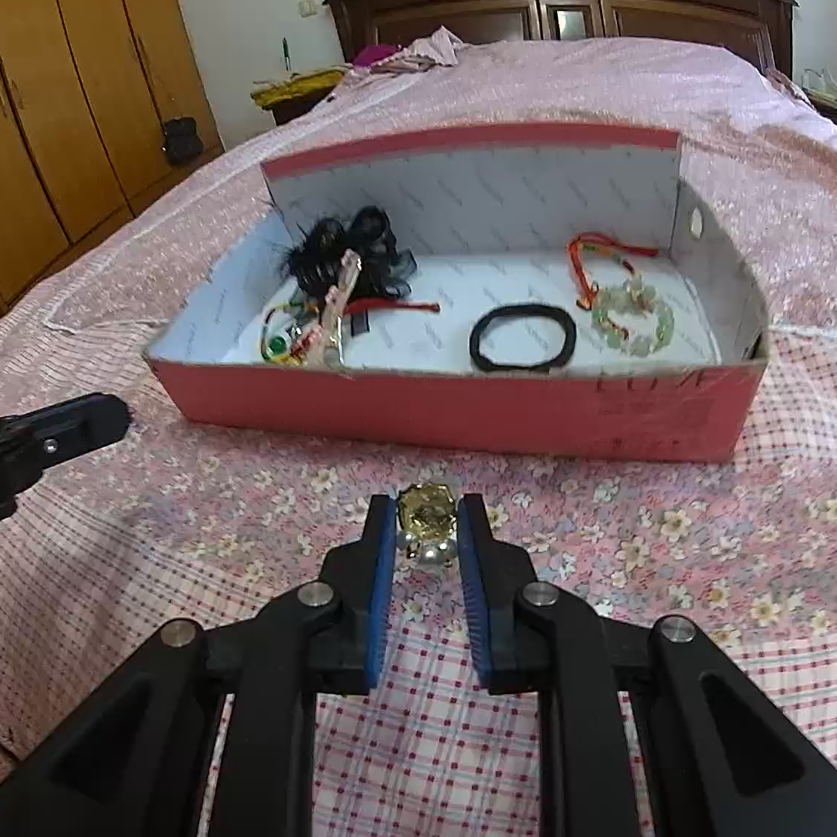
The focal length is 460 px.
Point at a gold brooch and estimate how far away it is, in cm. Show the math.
Position in the image: (426, 515)
Edge pixels: (425, 483), (429, 569)
Size in the image = √((429 − 425)² + (569 − 483)²) = 86 px
True size ≈ 2.4 cm
Distance = focal length × true size ÷ size in the image = 460 × 2.4 ÷ 86 = 12.8 cm
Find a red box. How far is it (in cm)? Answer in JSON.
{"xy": [459, 409], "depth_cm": 15.8}
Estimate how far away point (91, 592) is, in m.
0.15
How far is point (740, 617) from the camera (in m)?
0.10
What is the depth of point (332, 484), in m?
0.18
